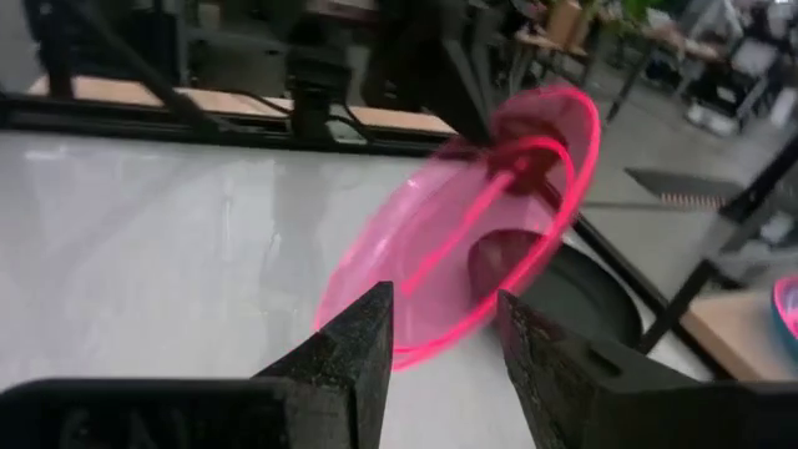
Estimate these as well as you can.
The side offset from the fingertips to the translucent pink plate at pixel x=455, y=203 works out to 2 centimetres to the right.
In the gripper's forward direction, the gap from the tips to the translucent pink plate measures 12 centimetres.
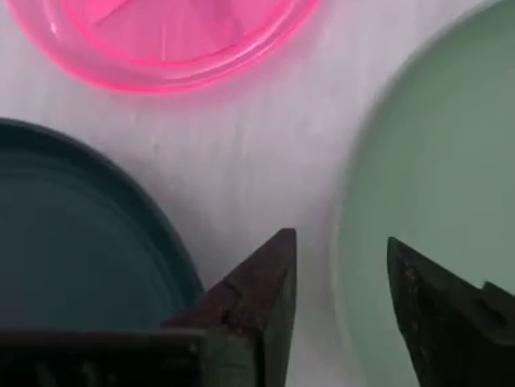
The side offset from the fingertips to the translucent pink plate at pixel x=154, y=12 works out to 8 centimetres to the left.
In the gripper's forward direction, the gap from the tips to the smaller plate at pixel x=30, y=242 measures 6 centimetres.
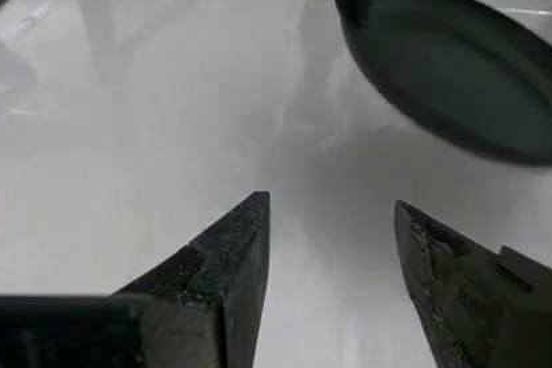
The side offset from the fingertips to the black plate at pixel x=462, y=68 works out to 11 centimetres to the right.
In the gripper's forward direction, the gap from the tips to the black plate measures 20 centimetres.
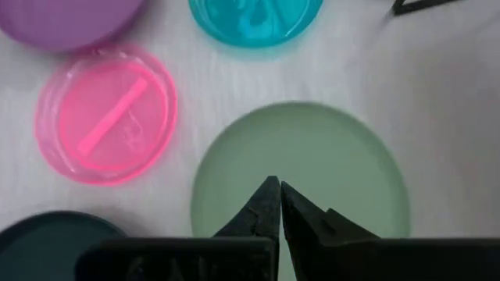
The side offset from the fingertips to the smaller plate at pixel x=44, y=243 works out to 21 centimetres to the left.
In the gripper's forward direction, the gap from the tips to the translucent pink plate at pixel x=106, y=113 measures 18 centimetres.
